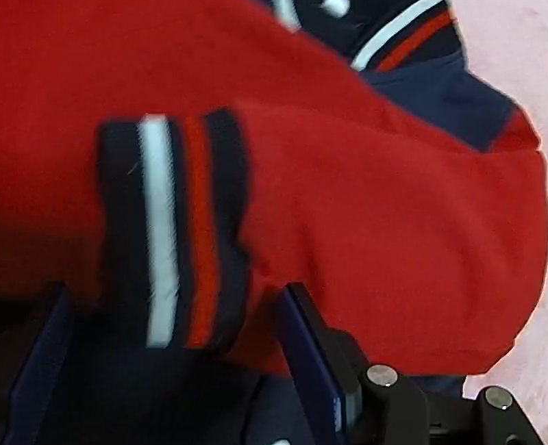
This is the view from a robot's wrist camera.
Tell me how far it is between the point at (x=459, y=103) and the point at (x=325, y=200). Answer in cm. 11.1 cm
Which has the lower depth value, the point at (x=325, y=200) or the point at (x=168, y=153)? the point at (x=168, y=153)
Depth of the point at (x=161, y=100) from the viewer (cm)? 12.6 cm
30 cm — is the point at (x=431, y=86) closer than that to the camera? yes
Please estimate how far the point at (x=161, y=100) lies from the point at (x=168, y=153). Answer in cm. 2.4 cm
